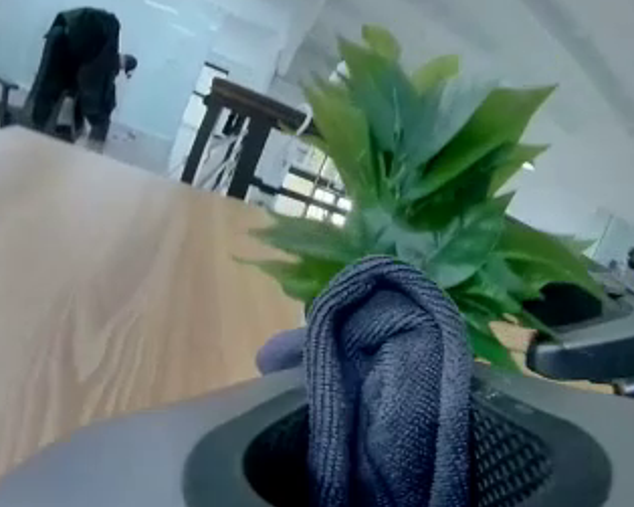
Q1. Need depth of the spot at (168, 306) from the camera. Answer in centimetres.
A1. around 31.0 centimetres

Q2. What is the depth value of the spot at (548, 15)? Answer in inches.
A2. around 87.2 inches

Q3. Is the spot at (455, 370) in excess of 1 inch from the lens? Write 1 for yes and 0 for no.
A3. 1

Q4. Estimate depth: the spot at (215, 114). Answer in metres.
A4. around 0.830 metres

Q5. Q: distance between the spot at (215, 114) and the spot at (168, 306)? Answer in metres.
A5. around 0.701 metres

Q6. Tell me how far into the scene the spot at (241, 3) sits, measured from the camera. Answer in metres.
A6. around 3.767 metres

